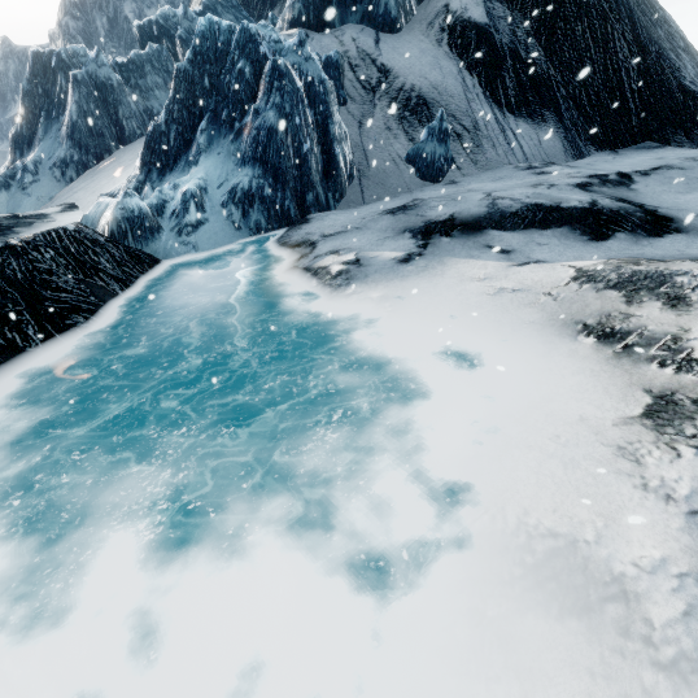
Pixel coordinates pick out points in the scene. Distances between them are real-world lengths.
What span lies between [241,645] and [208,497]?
1320mm

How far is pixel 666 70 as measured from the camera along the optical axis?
1586 cm

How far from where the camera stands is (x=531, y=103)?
15102 mm

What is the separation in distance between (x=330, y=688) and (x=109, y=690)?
4.18 ft

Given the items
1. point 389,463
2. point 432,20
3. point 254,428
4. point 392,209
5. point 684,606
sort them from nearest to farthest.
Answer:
1. point 684,606
2. point 389,463
3. point 254,428
4. point 392,209
5. point 432,20

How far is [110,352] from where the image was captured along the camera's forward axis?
637 cm

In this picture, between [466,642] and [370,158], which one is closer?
[466,642]

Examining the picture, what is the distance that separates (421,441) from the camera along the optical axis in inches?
146

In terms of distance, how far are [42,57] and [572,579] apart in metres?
30.8

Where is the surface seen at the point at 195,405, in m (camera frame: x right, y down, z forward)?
(-1.80, 0.66, 4.92)

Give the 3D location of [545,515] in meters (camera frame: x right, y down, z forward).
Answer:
(1.32, 1.11, 2.79)

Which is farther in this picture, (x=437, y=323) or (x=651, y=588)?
(x=437, y=323)

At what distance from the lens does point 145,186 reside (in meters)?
12.8

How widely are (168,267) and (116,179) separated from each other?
38.0 feet

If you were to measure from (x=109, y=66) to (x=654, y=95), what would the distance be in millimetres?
25599

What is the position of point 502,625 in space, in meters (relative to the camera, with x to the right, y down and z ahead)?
(0.86, 1.55, 2.35)

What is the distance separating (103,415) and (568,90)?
18.7m

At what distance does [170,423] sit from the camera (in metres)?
4.66

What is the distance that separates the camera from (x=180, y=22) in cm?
2560

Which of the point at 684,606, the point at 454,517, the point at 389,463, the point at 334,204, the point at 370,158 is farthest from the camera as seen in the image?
the point at 370,158

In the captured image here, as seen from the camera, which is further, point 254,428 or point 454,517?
point 254,428

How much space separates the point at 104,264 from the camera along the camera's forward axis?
8.32 metres

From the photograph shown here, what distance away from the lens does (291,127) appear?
1239cm
